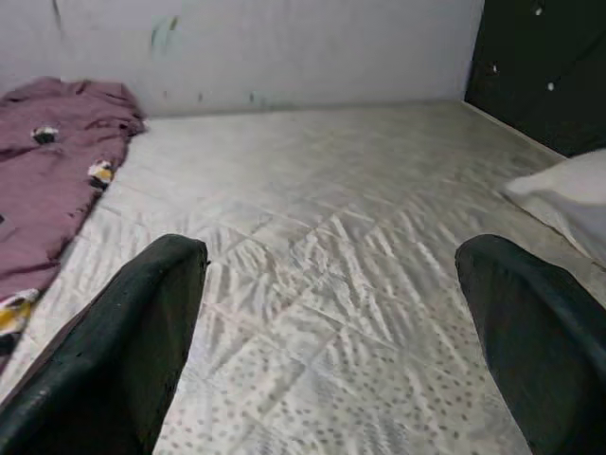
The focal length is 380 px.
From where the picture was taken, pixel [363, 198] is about 884 mm away.
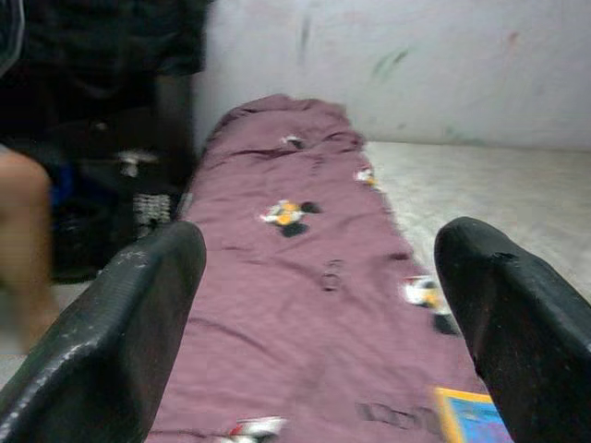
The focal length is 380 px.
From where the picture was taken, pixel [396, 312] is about 525 mm away.
